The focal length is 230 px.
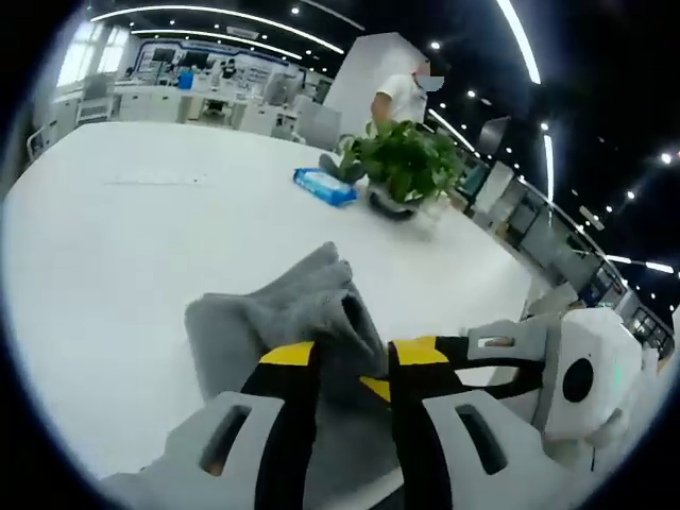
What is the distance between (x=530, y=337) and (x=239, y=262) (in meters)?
0.326

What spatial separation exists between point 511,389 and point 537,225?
691.8cm

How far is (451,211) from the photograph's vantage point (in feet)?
4.461

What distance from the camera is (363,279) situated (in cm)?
37.8

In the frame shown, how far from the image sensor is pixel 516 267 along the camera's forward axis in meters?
1.142

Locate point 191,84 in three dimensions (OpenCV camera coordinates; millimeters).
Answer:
(-1996, -2066, 1749)

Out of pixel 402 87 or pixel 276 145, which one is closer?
pixel 276 145

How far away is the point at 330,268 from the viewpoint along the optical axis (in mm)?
145

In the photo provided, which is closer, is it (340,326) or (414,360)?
(414,360)

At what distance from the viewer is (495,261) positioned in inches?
37.00

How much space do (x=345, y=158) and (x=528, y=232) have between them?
6.598 meters

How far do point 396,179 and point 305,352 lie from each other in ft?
1.784

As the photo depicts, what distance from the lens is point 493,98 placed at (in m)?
3.247

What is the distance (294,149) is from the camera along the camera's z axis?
910 millimetres

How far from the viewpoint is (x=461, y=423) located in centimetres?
4.4

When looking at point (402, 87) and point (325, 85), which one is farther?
point (325, 85)

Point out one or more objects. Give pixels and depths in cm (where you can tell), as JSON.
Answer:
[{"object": "person", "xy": [404, 96], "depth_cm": 139.3}, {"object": "white table", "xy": [137, 245]}, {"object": "grey towel", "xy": [230, 340], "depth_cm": 11.6}, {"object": "blue packet", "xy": [325, 186], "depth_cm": 57.5}, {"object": "potted green plant", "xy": [409, 158], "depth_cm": 56.7}]

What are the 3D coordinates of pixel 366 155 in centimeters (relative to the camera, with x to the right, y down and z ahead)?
(4.9, -26.3, 61.0)
